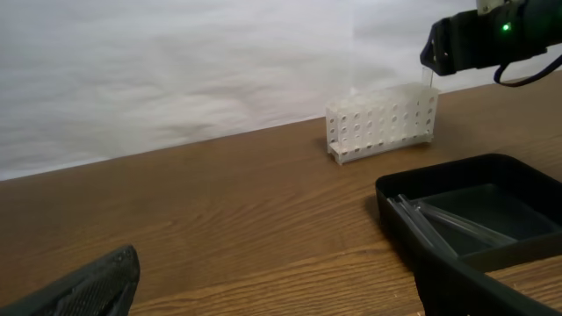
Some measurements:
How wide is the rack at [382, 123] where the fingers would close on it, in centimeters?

Edge to edge, the rack at [382, 123] spans 10.5 cm.

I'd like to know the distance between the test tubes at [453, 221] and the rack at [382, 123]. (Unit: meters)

From the test tubes at [453, 221] to the rack at [382, 123] it is 0.192 m.

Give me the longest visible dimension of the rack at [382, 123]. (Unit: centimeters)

The length of the rack at [382, 123] is about 18.8 cm.

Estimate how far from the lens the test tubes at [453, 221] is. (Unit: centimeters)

The estimated depth of the test tubes at [453, 221] from the camera is 33.0 cm.

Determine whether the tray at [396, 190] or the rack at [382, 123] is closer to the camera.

In this photo, of the tray at [396, 190] and the rack at [382, 123], the one closer to the camera is the tray.

